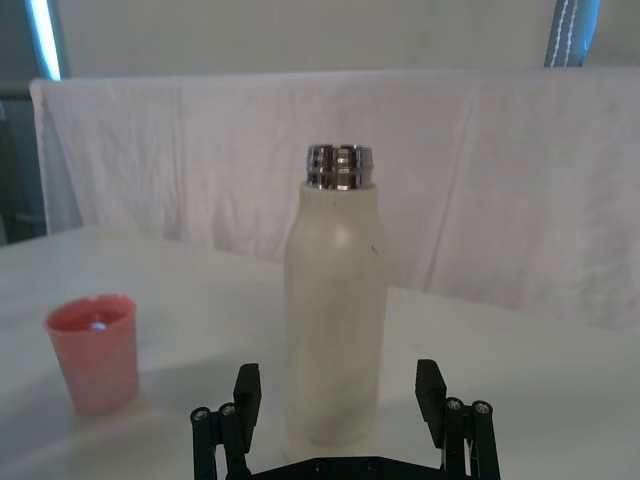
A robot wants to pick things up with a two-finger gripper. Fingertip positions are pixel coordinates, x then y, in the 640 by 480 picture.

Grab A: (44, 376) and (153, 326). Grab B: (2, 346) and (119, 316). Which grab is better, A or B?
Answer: A

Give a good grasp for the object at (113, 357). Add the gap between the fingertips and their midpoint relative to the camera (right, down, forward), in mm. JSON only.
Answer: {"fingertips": [[34, 359], [152, 329]], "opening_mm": 89, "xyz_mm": [-191, 82, 331]}

